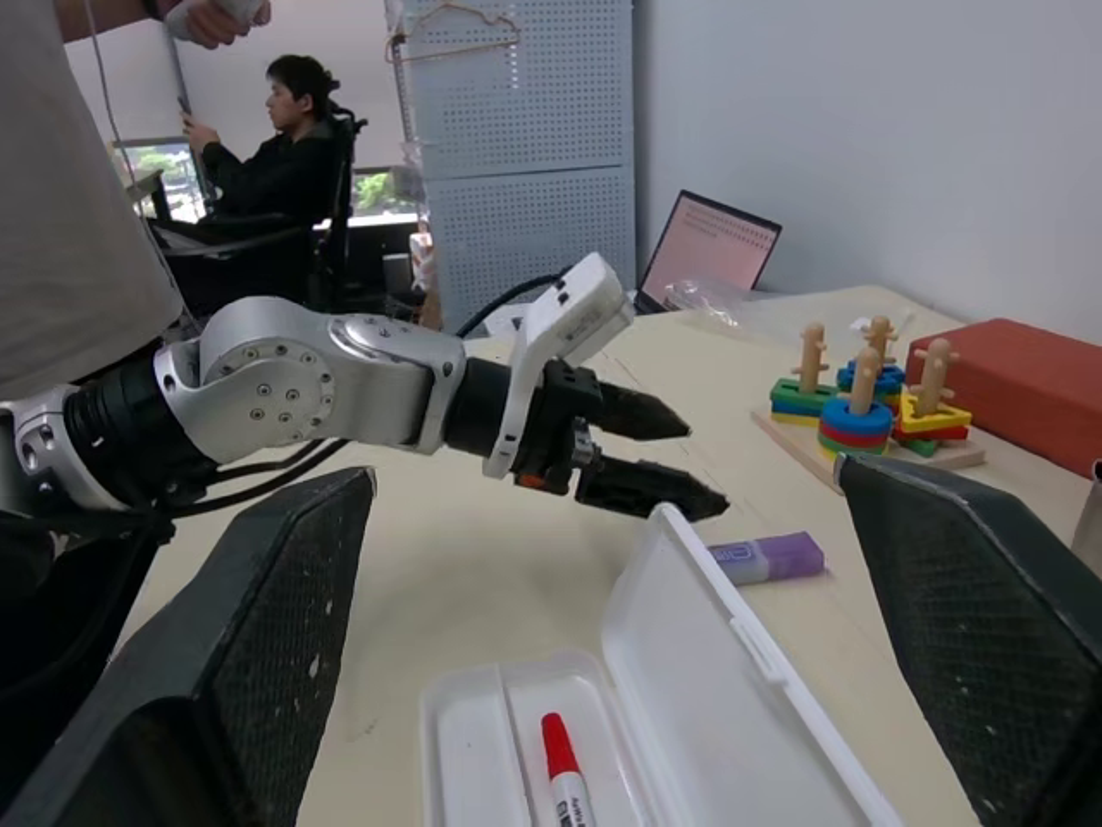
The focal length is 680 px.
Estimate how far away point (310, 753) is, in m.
0.076
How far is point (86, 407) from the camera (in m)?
0.276
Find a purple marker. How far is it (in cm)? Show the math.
Position in the image: (767, 557)
Edges: (764, 539), (770, 581)
Size in the image = sqrt((770 - 764)^2 + (581 - 539)^2) = 42 px
Physical size: about 2.5 cm
Distance from the camera = focal length * physical size / size in the image = 680 * 2.5 / 42 = 40.5 cm
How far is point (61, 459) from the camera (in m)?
0.270
